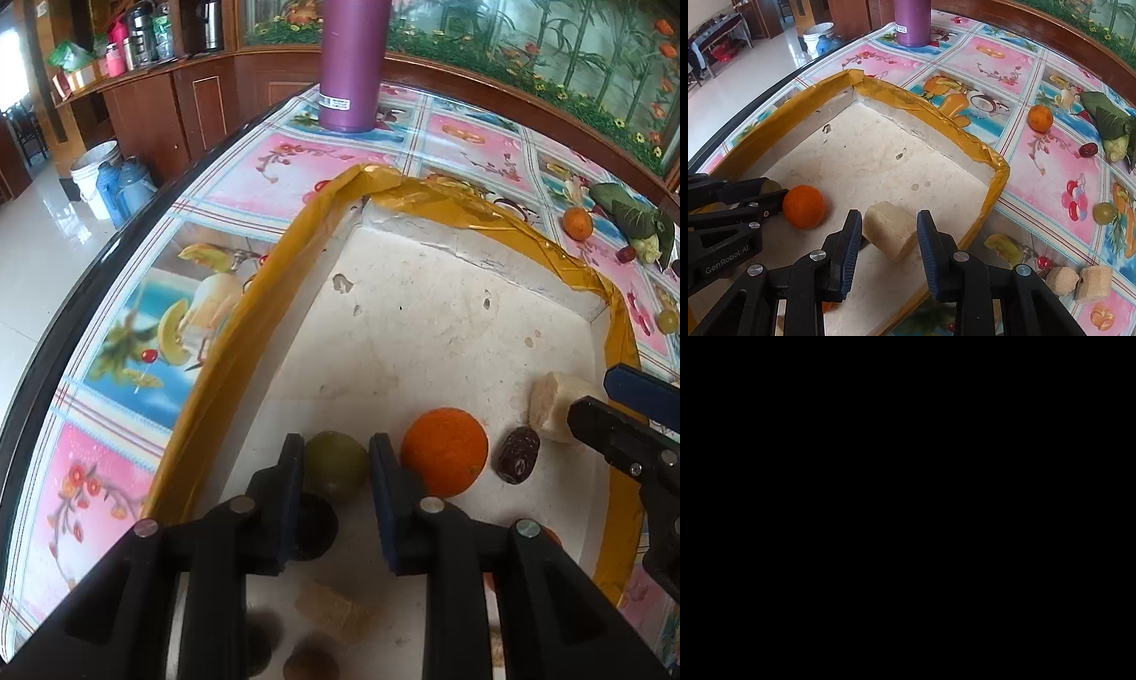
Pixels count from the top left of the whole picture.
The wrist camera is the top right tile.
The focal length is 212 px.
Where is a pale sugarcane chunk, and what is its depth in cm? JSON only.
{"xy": [890, 234], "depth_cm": 12.5}
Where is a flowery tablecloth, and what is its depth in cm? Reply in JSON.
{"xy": [992, 55], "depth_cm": 29.4}
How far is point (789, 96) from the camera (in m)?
0.269
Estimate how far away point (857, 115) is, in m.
0.222
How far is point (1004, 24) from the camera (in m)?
0.782
